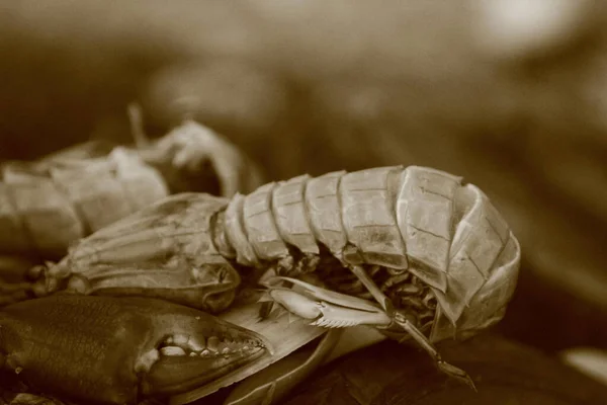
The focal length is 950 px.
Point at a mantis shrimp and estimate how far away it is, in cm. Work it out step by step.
Position in the image: (318, 255)
Endpoints: (38, 267), (516, 255)
Size in the image = sqrt((516 - 38)^2 + (267 - 255)^2) = 478 px
True size ≈ 11.5 cm
Distance = focal length * true size / size in the image = 950 * 11.5 / 478 = 22.9 cm
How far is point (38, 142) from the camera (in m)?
0.28
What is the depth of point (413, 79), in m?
0.28
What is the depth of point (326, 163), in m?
0.27
